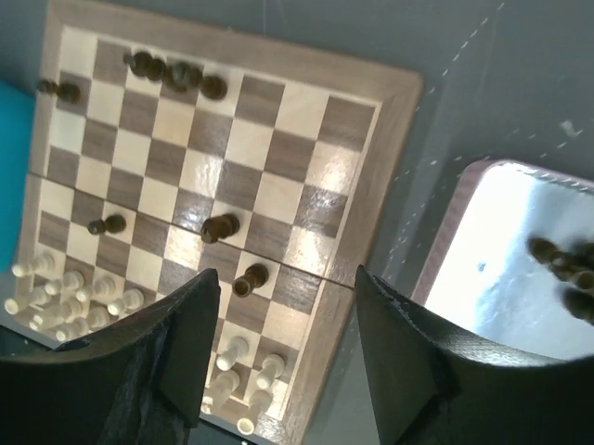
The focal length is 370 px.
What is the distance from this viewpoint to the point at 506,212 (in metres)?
0.24

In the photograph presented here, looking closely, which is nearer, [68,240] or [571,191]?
[571,191]

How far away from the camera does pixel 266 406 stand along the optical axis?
10.79 inches

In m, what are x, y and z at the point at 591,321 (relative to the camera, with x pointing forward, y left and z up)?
(0.224, -0.183, -0.060)

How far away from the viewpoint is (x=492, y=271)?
0.25 m

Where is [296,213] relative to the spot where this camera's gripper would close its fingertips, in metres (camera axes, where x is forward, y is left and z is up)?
(0.102, -0.003, 0.028)

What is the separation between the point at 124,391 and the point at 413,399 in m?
0.06

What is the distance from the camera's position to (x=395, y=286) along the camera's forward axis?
26.7 centimetres

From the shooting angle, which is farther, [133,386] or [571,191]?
[571,191]

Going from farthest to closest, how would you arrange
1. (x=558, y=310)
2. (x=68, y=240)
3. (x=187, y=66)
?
(x=68, y=240) → (x=558, y=310) → (x=187, y=66)

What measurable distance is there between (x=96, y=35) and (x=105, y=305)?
8.45 inches

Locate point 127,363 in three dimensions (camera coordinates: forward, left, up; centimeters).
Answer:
(6.5, 3.0, -2.5)

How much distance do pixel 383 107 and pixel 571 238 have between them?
0.486ft

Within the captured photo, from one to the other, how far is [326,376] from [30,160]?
0.30m

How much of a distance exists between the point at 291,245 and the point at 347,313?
0.202ft

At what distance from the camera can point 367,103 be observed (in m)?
0.23

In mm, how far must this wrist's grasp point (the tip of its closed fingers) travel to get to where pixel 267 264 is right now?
114

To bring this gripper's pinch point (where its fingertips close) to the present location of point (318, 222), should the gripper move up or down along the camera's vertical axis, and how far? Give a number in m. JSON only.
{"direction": "up", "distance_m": 0.023}

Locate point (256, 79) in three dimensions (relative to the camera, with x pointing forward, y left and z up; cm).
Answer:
(24.5, 2.7, 9.9)

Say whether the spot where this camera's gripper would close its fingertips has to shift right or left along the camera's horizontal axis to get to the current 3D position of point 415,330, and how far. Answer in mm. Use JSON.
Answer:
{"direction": "right", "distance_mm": 32}

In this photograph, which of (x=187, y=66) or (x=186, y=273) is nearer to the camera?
(x=187, y=66)

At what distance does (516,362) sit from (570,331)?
0.23m

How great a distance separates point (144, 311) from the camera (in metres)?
0.10

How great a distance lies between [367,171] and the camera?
9.26 inches

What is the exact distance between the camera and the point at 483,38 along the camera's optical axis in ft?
0.75

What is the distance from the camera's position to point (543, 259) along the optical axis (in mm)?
222

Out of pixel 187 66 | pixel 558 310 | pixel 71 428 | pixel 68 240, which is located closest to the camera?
pixel 71 428
